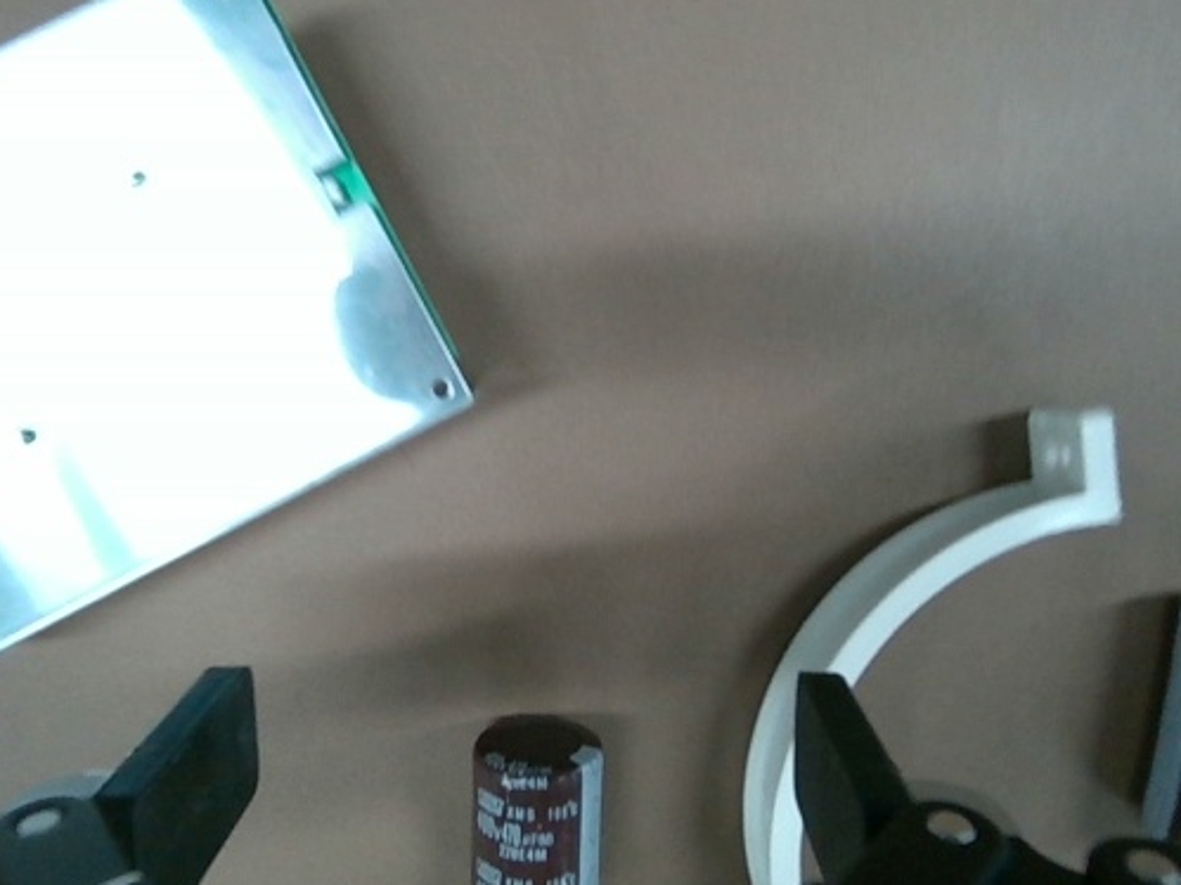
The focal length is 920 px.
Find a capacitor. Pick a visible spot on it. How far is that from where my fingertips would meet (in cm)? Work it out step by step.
Where the fingertips would meet: at (525, 721), depth: about 16.4 cm
Capacitor: at (536, 831), depth: about 19.8 cm
Ahead = object depth - fingertip depth = 19.8 - 16.4 = 3.4 cm
Right of the fingertips: about 0.0 cm
Down from the fingertips: about 3.7 cm
Straight-line distance = sqrt(ahead^2 + right^2 + down^2) = sqrt(3.4^2 + 0.0^2 + 3.7^2) = 5.0 cm
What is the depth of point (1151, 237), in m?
0.229
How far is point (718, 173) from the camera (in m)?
0.220
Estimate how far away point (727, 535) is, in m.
0.226
